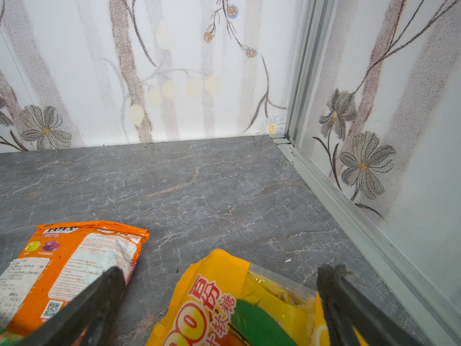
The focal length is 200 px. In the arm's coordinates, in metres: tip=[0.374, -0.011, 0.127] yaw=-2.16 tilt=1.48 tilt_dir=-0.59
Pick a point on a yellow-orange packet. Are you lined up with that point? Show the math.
Yellow-orange packet: at (204, 311)
Where the gripper would land if lowered straight down: (218, 333)
Offset right in the image ≈ -0.010 m
Offset up in the image ≈ 0.011 m
Image right, in the arm's axes = (cos(yaw), sin(yaw)) = (cos(-2.16), sin(-2.16)) = (-0.556, -0.831)
Image up, in the arm's axes = (-sin(yaw), cos(yaw)) = (0.831, -0.556)
Move = offset right × image right + offset up × image up = -0.010 × (-0.556, -0.831) + 0.011 × (0.831, -0.556) = (0.015, 0.002) m
Goal = tip + move = (0.374, -0.011) + (0.015, 0.002) = (0.389, -0.009) m
Length of the move = √(0.015² + 0.002²) = 0.015 m
Lined up (within 0.02 m)? 0.015 < 0.02, so yes
